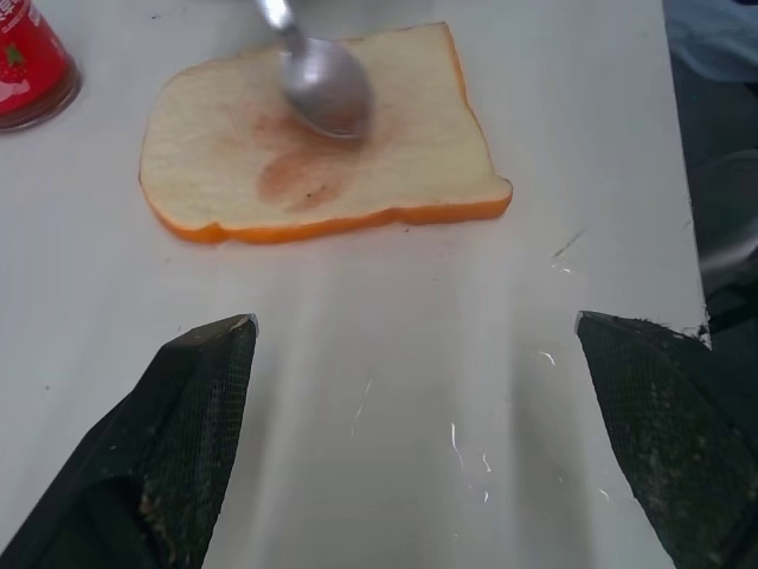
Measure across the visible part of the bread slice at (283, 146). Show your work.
Physical span ≈ 13.1 cm
Endpoints: (141, 167), (475, 119)
Span in pixels = √((475 − 141)² + (167 − 119)²) = 337 px
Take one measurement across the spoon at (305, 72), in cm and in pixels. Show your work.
Physical span ≈ 2.7 cm
Endpoints: (284, 94), (335, 43)
Span in pixels = √((335 − 284)² + (94 − 43)²) = 72 px
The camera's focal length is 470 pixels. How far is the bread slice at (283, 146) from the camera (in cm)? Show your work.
Depth = focal length × physical span ÷ span in pixels = 470 × 13.1 ÷ 337 = 18.3 cm
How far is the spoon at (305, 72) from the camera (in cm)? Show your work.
Depth = focal length × physical span ÷ span in pixels = 470 × 2.7 ÷ 72 = 17.6 cm
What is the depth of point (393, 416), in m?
0.136
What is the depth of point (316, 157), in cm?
17.7
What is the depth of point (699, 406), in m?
0.065
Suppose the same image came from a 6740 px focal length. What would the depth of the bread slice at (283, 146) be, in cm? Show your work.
Depth = focal length × physical span ÷ span in pixels = 6740 × 13.1 ÷ 337 = 262.0 cm
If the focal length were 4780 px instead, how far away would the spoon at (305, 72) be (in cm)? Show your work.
Depth = focal length × physical span ÷ span in pixels = 4780 × 2.7 ÷ 72 = 179.2 cm
